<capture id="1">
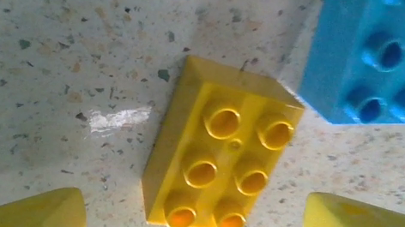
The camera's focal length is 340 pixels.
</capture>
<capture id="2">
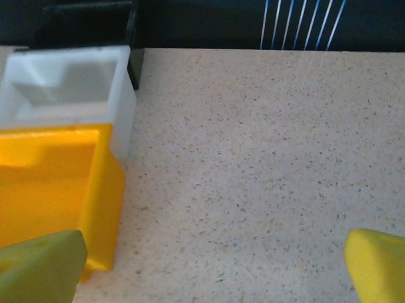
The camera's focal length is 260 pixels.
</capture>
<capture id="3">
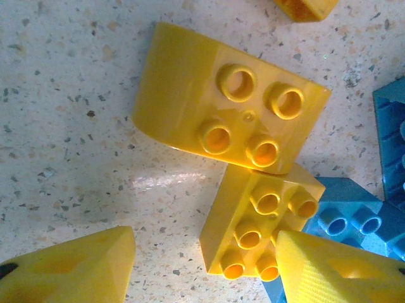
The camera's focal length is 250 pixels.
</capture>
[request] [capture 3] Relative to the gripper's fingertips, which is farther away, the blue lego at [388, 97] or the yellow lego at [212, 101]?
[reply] The blue lego
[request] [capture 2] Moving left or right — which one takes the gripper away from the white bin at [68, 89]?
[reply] Right
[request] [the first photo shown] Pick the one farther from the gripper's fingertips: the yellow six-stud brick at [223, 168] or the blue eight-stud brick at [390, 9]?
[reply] The blue eight-stud brick
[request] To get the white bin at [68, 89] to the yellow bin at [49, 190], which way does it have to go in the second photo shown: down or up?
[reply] Down
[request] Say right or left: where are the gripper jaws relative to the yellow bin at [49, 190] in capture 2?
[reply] Right
